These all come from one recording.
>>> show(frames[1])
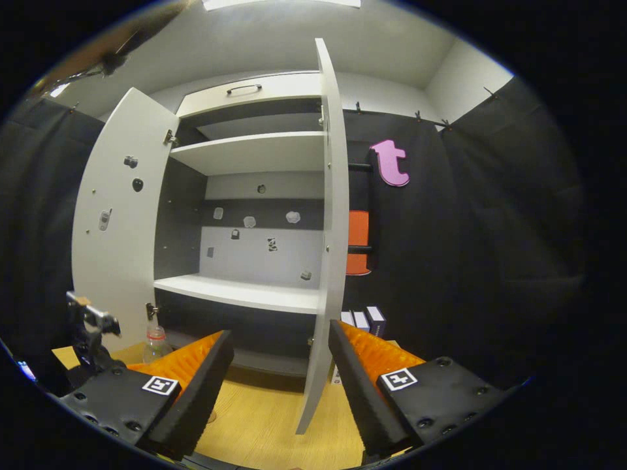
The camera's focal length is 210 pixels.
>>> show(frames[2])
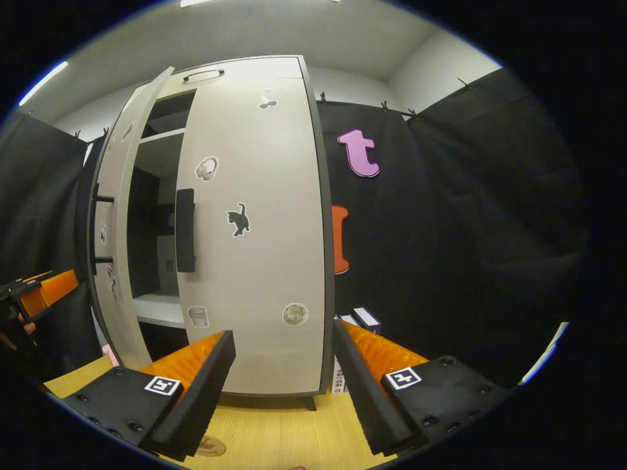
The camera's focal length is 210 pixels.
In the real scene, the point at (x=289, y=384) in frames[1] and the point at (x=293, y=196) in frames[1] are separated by 31.0 inches, point to point.
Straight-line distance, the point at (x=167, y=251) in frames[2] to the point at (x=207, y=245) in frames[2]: 19.7 inches.
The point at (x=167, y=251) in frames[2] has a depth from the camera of 25.1 inches.
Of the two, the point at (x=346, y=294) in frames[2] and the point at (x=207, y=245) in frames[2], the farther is the point at (x=346, y=294) in frames[2].
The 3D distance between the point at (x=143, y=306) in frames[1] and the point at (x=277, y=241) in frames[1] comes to 21.7 inches.
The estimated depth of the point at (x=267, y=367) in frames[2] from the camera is 12.3 inches.
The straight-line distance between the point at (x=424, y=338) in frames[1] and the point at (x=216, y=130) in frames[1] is 56.1 inches.
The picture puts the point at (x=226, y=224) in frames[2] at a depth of 12.4 inches.
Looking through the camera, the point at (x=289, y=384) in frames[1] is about 20.2 inches away.
